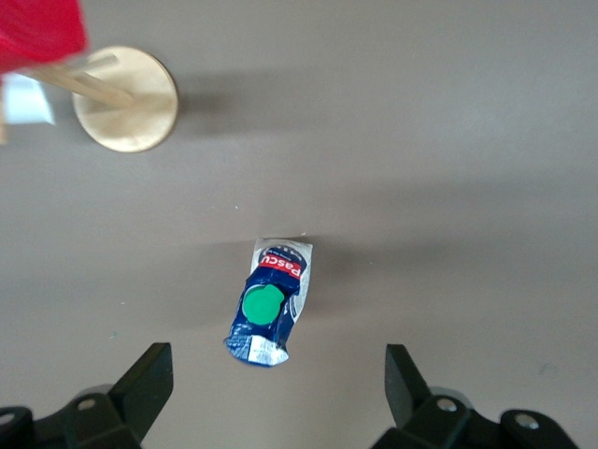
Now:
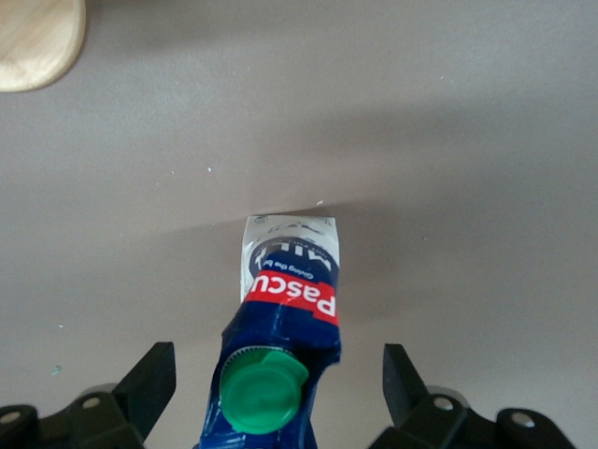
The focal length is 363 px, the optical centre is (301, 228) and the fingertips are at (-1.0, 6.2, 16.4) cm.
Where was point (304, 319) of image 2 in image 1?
[283, 276]
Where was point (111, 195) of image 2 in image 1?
[172, 217]
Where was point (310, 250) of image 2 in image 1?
[291, 250]
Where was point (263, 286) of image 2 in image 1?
[267, 260]
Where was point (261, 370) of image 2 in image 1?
[263, 293]
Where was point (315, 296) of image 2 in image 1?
[291, 267]
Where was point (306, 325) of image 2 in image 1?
[284, 278]
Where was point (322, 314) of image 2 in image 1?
[293, 274]
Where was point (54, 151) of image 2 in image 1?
[142, 188]
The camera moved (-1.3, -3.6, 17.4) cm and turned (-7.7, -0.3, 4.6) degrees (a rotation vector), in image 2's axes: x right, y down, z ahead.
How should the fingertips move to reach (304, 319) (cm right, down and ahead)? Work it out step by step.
In image 1: (283, 276)
Lens distortion: small
With the camera's turn undone = (283, 276) rotated by (7.7, 0.3, -4.6) degrees = (287, 228)
Shift in y = 228 − 319 = -91 px
Pixels from centre = 228 − 228 = 0 px
Depth = (focal length × move down − pixels from centre × move ahead) / shift = (363 × (-3.6) − 0 × 17.4) / (-91) = (-1306.8 − 0) / (-91) = -1306.8 / (-91) = 14.4 cm
Right of the camera = (x − centre x) × depth / focal length = (304 − 301) × 14.4 / 363 = 0.1 cm
Down from the camera = (y − centre y) × depth / focal length = (319 − 228) × 14.4 / 363 = 3.6 cm
From the fingertips = (right, down, depth) − fingertips = (0.1, 3.6, 14.4) − (-1.0, 6.2, 16.4) = (1.1, -2.6, -2.0) cm
Between the fingers? no
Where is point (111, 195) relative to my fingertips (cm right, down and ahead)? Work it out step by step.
In image 1: (172, 217)
Lens distortion: small
With the camera's turn undone = (172, 217) rotated by (7.7, 0.3, -4.6) degrees = (170, 178)
Shift in x = 170 − 111 = 59 px
Pixels from centre = 170 − 301 = -131 px
Depth = (focal length × move right − pixels from centre × move ahead) / shift = (363 × (-1.3) − (-131) × 17.4) / 59 = (-471.9 − (-2279.4)) / 59 = 1807.5 / 59 = 30.6 cm
Right of the camera ≈ -16.1 cm
Down from the camera ≈ -2.9 cm
From the fingertips = (right, down, depth) − fingertips = (-16.1, -2.9, 30.6) − (-1.0, 6.2, 16.4) = (-15.1, -9.1, 14.2) cm
Between the fingers? no
